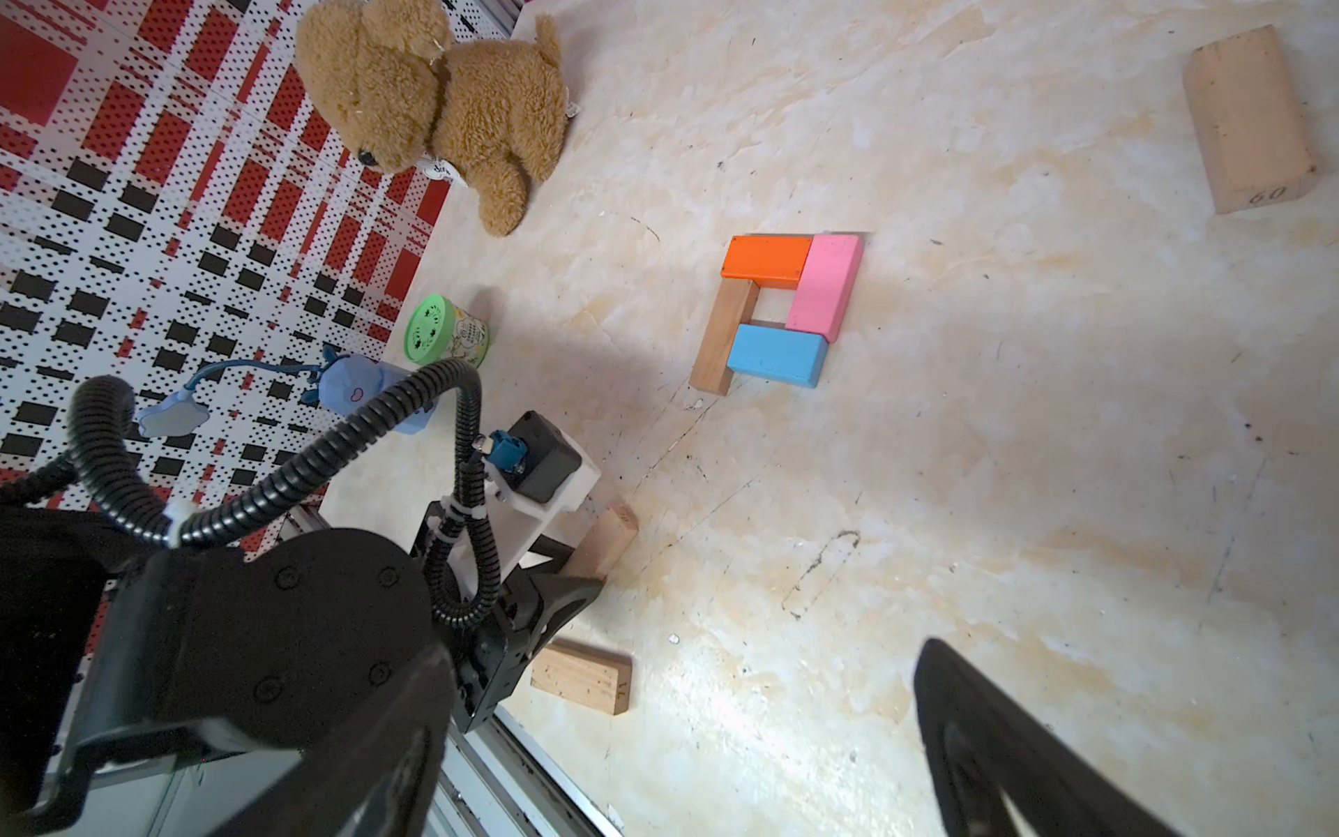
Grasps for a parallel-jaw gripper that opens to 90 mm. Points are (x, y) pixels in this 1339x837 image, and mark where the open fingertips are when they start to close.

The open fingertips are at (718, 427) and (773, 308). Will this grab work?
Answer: Yes

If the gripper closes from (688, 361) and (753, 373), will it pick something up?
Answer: No

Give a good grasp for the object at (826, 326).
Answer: [[739, 402], [771, 310]]

